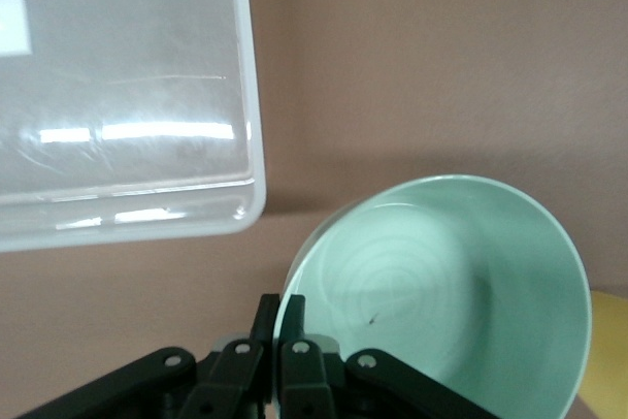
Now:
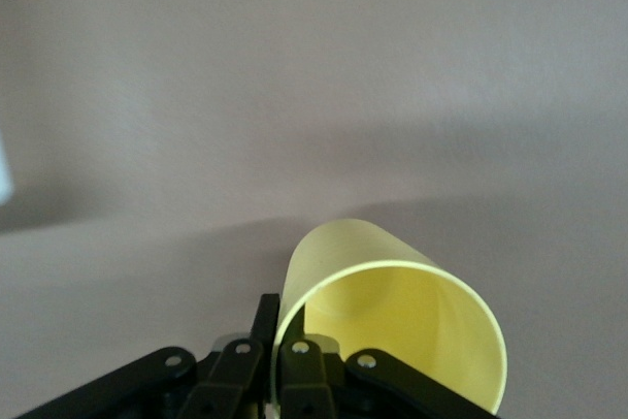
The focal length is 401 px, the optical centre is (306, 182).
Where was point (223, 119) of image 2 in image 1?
[473, 129]
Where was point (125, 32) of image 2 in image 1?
[393, 41]
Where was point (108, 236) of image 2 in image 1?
hidden
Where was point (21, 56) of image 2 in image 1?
[296, 55]
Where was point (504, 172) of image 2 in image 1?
out of view
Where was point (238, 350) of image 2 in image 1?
on the gripper
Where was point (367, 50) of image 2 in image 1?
[615, 75]
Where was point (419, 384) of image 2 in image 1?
on the gripper
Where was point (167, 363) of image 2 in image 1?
on the gripper
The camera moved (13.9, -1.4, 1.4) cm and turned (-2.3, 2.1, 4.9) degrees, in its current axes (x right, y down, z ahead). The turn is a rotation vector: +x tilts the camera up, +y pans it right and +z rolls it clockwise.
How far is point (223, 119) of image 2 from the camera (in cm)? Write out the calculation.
Same point in image 1: (473, 129)
Lens distortion: small
Corrected for the turn = (473, 129) rotated by (2.3, -2.1, -4.9) degrees = (451, 100)
Disparity in x = 451 - 223 = 228 px
Pixels from centre = 451 - 306 = 145 px
Depth = (focal length × move right - pixels from centre × move ahead) / disparity = (401 × 13.9 - 145 × 1.4) / 228 = (5573.9 - 203) / 228 = 5370.9 / 228 = 23.6 cm
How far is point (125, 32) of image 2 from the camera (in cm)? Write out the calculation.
Same point in image 1: (393, 41)
Lens distortion: small
Corrected for the turn = (393, 41) rotated by (2.3, -2.1, -4.9) degrees = (366, 17)
Disparity in x = 366 - 125 = 241 px
Pixels from centre = 366 - 306 = 60 px
Depth = (focal length × move right - pixels from centre × move ahead) / disparity = (401 × 13.9 - 60 × 1.4) / 241 = (5573.9 - 84) / 241 = 5489.9 / 241 = 22.8 cm
